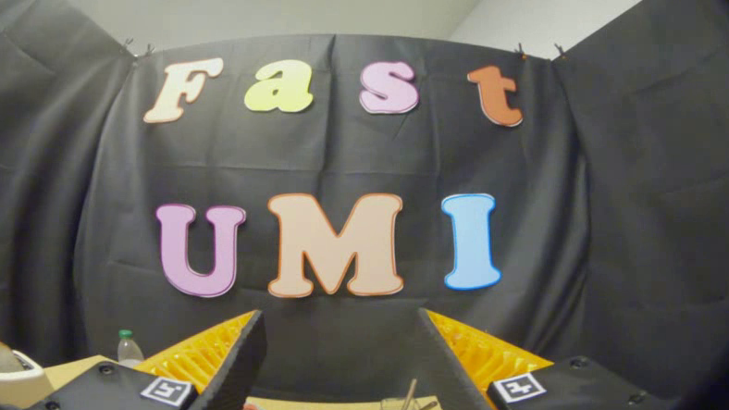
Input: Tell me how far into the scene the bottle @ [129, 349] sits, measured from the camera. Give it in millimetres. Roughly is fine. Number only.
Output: 418
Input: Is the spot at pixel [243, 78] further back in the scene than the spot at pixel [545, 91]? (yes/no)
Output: no
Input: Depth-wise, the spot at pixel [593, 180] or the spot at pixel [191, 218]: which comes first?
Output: spot at pixel [191, 218]
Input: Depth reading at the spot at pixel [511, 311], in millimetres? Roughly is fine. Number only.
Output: 792
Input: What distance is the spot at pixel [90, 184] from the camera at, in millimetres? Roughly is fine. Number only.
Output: 720
